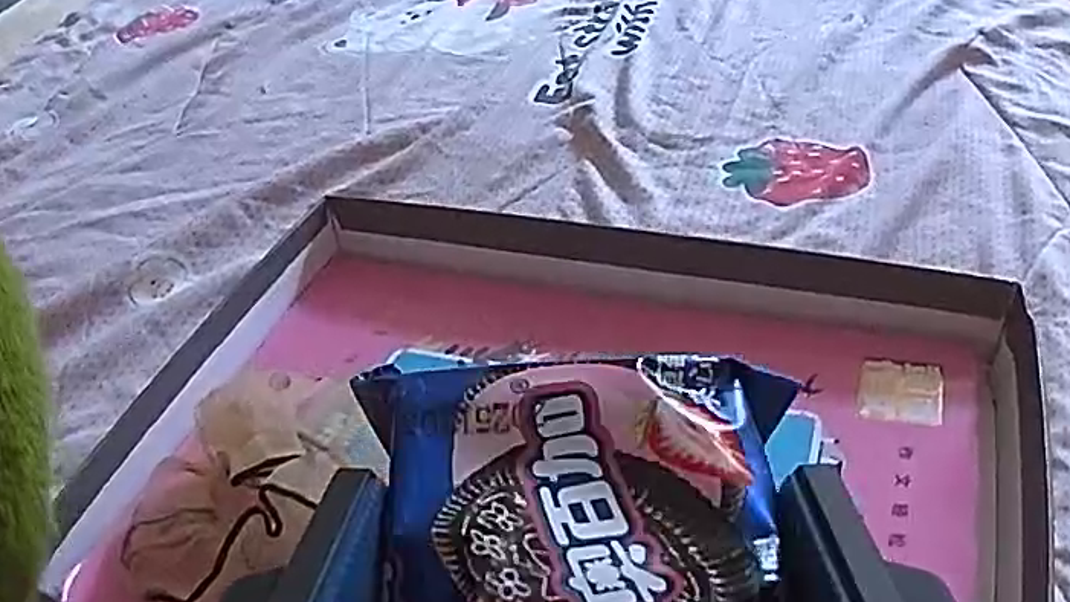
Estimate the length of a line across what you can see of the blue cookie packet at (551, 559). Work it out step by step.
Real span ~ 4.8 cm
Opposite edges: (383, 559), (777, 559)
Apparent span = 777 - 383 = 394 px
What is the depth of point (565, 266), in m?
0.393
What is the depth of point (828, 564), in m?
0.096
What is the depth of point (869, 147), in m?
0.466
